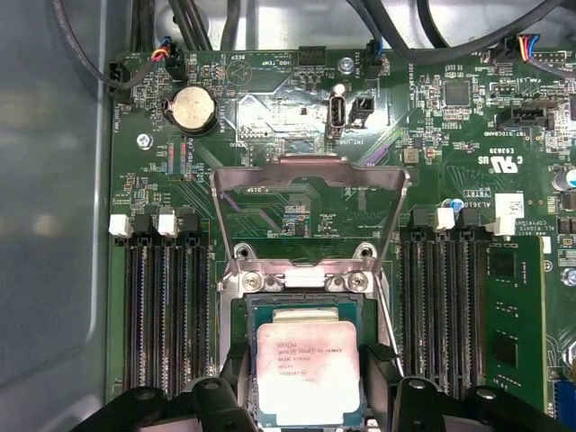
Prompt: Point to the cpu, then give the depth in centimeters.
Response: (x=309, y=360), 15 cm

